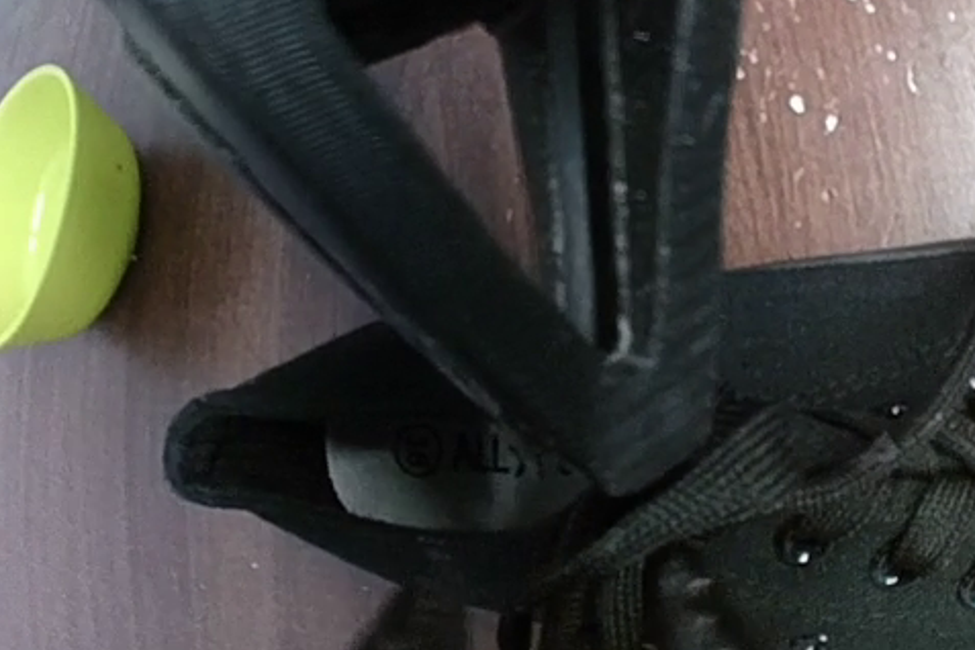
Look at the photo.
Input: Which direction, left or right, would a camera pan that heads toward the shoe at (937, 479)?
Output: right
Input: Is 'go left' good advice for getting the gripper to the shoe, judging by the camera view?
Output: no
